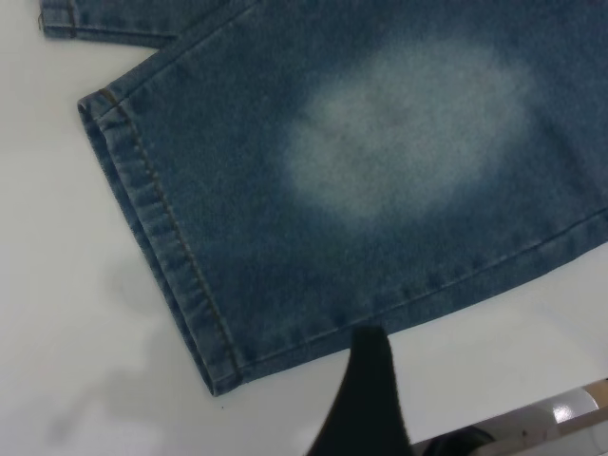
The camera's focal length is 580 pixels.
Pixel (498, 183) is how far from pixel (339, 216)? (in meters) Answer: Approximately 0.091 meters.
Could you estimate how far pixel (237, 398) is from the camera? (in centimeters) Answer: Approximately 30.9 centimeters.
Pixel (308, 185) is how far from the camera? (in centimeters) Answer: Approximately 32.0 centimeters.
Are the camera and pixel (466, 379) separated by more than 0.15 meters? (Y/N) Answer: Y.
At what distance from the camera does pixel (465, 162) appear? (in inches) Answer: Approximately 12.9 inches.
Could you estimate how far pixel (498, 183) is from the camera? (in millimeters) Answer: Approximately 326 millimeters.
